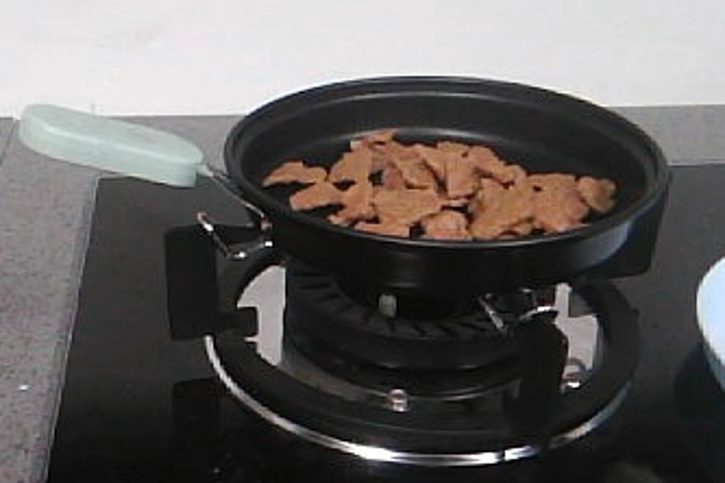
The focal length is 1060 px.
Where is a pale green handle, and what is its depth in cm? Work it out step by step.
Location: (118, 146)
Edges: (21, 124), (203, 166)
Span in pixels = √((203 − 21)² + (166 − 124)²) = 187 px
Physical span ≈ 6.4 cm
Distance = focal length × physical span ÷ span in pixels = 1060 × 6.4 ÷ 187 = 36.3 cm
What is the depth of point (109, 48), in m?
0.663
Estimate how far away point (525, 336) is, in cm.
35.9
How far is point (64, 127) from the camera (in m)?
0.357
